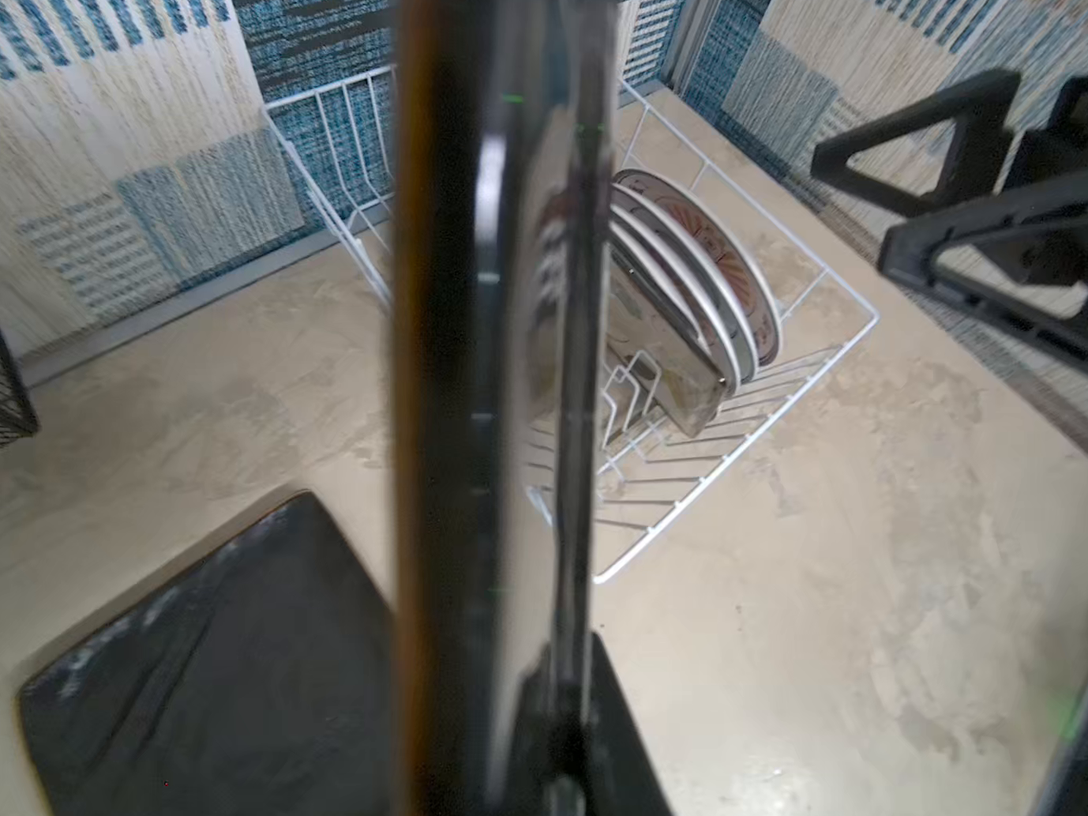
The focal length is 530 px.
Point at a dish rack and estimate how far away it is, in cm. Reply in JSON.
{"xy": [658, 468], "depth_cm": 47.8}
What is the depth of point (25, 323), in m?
0.429
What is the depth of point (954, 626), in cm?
45.5
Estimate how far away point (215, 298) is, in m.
0.494
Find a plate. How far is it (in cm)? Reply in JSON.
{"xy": [669, 195], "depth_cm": 37.8}
